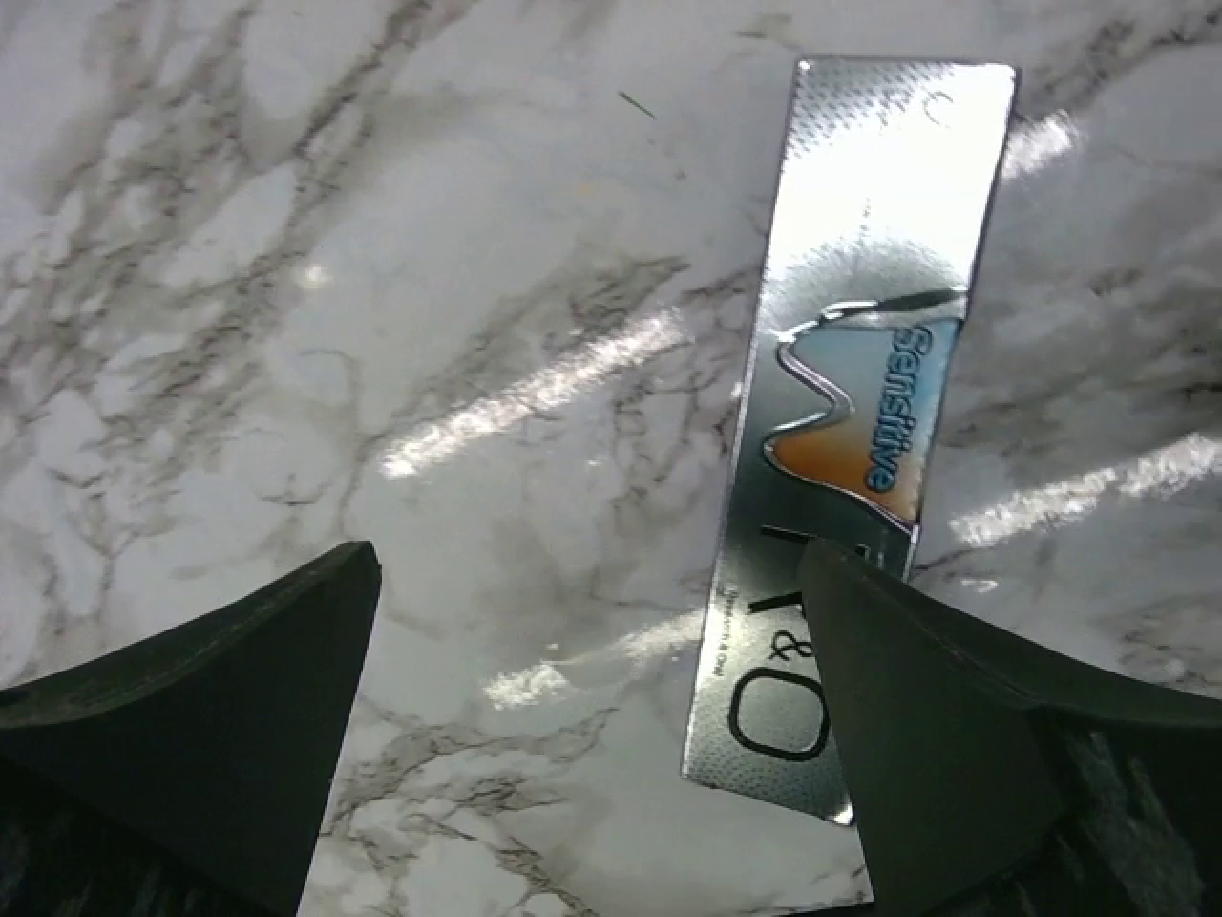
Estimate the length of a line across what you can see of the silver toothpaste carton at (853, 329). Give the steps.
Actual size ≈ 18.3 cm
Opposite edges: (755, 797), (909, 62)
Apparent size = √((909 - 755)² + (797 - 62)²) = 751 px
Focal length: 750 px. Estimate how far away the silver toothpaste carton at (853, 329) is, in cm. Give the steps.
Distance = focal length · actual size / apparent size = 750 · 18.3 / 751 = 18.3 cm
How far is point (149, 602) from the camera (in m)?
0.32
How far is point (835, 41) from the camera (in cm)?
20.3
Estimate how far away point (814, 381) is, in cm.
18.0
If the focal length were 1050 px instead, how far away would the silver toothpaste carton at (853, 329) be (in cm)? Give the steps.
Distance = focal length · actual size / apparent size = 1050 · 18.3 / 751 = 25.6 cm
